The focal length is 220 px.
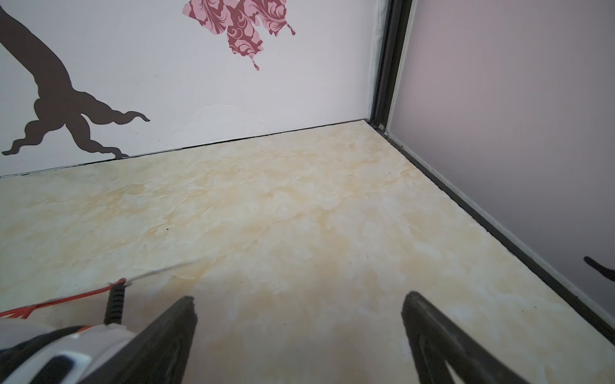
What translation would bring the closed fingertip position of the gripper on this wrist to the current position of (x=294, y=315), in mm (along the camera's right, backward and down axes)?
(-2, -90, 57)

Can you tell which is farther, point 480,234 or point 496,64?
point 496,64

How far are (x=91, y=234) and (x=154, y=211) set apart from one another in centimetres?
7.1

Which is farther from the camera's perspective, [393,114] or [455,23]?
[393,114]

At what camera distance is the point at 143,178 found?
350 millimetres

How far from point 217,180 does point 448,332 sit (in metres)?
0.32

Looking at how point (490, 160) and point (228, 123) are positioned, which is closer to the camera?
point (490, 160)

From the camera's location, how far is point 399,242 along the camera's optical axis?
0.23m

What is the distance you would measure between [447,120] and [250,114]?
358 millimetres

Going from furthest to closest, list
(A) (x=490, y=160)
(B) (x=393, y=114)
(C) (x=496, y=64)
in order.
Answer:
(B) (x=393, y=114)
(A) (x=490, y=160)
(C) (x=496, y=64)

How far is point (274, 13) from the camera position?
38.3 centimetres

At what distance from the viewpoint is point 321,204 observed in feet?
0.93

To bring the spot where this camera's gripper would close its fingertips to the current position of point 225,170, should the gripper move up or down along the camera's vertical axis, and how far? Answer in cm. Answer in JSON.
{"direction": "up", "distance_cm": 6.8}

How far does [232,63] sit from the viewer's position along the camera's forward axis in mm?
407

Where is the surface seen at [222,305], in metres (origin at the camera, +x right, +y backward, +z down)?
(-0.069, -0.194, 0.104)

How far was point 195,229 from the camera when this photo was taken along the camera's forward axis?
0.864 ft

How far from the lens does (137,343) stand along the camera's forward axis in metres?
0.07

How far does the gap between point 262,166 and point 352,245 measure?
0.629 feet

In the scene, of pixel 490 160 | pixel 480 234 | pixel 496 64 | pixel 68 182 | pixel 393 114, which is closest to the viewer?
pixel 480 234

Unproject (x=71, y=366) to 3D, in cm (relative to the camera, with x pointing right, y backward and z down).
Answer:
(-9.9, -9.4, 7.6)

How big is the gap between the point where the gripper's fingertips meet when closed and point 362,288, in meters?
0.13

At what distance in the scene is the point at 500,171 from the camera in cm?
27.8

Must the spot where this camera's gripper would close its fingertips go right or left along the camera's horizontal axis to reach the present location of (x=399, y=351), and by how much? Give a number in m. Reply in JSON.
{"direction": "right", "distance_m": 0.077}

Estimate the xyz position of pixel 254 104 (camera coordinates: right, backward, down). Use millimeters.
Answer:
(-91, -449, -150)

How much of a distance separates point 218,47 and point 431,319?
1.501 feet

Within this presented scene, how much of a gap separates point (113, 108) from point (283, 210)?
0.38 meters

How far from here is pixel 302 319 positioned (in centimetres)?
18.2
